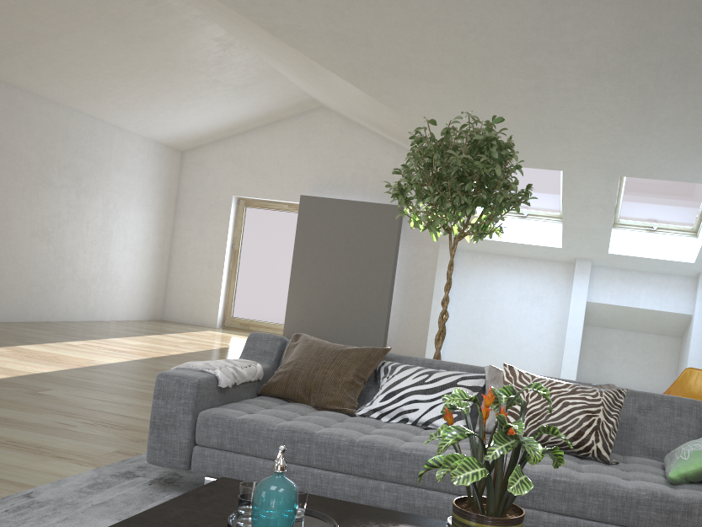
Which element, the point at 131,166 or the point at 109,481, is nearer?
the point at 109,481

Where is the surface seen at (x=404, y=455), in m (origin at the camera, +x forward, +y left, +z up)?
(2.85, -0.20, -0.74)

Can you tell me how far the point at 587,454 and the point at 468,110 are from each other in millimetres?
4924

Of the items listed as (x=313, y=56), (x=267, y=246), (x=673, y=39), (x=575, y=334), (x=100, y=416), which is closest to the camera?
(x=100, y=416)

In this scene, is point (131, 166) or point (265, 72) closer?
point (265, 72)

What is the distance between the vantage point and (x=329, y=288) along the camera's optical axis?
1143 cm

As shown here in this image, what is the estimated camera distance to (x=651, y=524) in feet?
8.37

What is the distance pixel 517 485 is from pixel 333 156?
1038 cm

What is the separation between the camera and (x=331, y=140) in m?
11.9

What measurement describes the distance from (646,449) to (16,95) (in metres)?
8.50

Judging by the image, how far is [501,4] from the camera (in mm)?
5969

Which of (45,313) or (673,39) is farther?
(45,313)

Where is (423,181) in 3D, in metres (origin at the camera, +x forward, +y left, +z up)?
(3.94, -0.38, 0.43)

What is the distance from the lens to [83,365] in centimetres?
672

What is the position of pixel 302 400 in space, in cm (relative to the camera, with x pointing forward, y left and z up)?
(357, 23, -65)

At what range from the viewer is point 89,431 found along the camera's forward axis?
4310 millimetres

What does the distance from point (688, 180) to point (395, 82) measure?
3147mm

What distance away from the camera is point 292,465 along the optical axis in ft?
9.88

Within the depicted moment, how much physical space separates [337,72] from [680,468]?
5509 mm

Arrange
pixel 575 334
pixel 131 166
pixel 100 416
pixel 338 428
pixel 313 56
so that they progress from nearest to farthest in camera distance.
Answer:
pixel 338 428
pixel 100 416
pixel 313 56
pixel 575 334
pixel 131 166

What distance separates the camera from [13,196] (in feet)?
30.9

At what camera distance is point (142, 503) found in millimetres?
3110

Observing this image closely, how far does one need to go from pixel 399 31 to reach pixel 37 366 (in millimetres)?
4124
